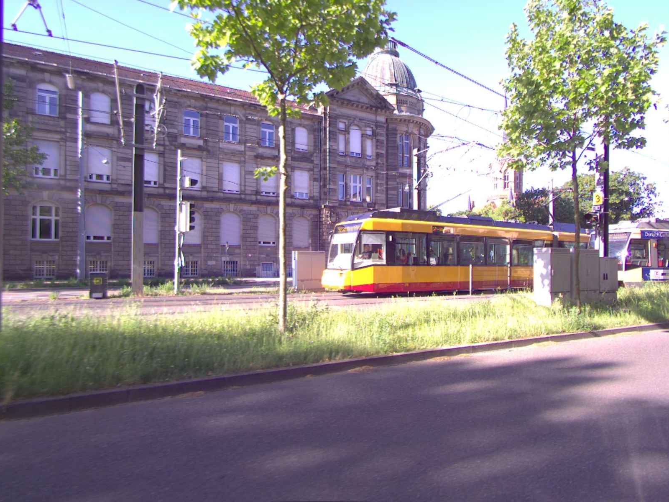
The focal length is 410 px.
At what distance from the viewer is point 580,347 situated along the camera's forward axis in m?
7.00

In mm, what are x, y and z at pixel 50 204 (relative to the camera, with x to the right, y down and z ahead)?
(-25202, -3967, 35804)

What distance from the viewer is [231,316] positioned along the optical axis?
7684mm

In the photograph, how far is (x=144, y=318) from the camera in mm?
7096

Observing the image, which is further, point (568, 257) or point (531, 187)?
point (531, 187)

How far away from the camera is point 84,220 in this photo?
1239 inches

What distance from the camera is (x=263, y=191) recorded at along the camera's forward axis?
127 feet

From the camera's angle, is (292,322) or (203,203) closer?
(292,322)

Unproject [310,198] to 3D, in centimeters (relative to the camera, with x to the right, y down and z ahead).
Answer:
(-246, -506, 4090)

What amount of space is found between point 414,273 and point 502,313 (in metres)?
8.09

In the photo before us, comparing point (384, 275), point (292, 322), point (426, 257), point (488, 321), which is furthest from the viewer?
point (426, 257)

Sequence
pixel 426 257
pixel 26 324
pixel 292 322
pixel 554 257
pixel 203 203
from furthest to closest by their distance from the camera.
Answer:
pixel 203 203
pixel 426 257
pixel 554 257
pixel 292 322
pixel 26 324

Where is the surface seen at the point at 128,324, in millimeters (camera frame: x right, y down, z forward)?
(-3200, 1092, 6298)

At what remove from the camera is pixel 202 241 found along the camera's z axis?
117 ft

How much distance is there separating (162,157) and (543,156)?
3059 cm

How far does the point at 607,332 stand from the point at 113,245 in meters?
33.2

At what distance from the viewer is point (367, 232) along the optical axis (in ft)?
57.1

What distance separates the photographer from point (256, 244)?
126ft

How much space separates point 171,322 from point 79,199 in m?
23.8

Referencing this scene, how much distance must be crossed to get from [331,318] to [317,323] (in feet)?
1.20

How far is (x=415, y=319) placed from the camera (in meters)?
8.43

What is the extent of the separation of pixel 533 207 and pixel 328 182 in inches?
1538

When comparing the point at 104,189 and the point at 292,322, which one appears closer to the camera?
the point at 292,322
